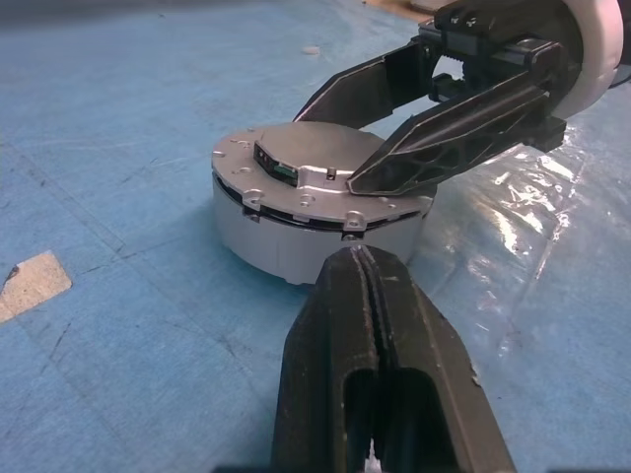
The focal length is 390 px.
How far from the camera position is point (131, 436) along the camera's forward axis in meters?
0.11

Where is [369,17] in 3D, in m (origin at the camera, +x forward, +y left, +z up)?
(0.533, -0.074, 0.306)

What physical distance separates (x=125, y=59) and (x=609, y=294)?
36.3 centimetres

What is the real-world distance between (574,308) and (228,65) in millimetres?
306

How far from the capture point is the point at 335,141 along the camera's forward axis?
6.14 inches

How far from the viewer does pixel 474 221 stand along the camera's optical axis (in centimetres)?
21.1

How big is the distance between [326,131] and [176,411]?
117mm

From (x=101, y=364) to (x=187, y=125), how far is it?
0.16 metres

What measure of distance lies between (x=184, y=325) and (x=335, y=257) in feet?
0.25

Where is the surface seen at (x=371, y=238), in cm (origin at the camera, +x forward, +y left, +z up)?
(13.2, -1.9, 0.0)

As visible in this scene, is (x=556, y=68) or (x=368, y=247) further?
(x=556, y=68)

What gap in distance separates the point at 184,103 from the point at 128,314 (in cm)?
17.7

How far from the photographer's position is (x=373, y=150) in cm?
15.2

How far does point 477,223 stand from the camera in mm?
209

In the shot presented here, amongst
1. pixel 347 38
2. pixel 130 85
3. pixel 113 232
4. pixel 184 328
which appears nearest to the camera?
pixel 184 328

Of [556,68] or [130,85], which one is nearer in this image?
[556,68]

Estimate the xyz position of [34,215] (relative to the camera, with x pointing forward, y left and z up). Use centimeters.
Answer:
(16.6, 12.2, 1.0)

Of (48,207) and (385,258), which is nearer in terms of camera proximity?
(385,258)

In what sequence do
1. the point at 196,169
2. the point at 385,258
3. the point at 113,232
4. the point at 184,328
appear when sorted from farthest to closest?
1. the point at 196,169
2. the point at 113,232
3. the point at 184,328
4. the point at 385,258

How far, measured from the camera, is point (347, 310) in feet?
0.22

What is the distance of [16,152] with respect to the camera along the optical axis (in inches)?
7.84

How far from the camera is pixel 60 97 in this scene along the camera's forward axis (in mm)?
251

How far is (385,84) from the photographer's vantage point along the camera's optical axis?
179 millimetres
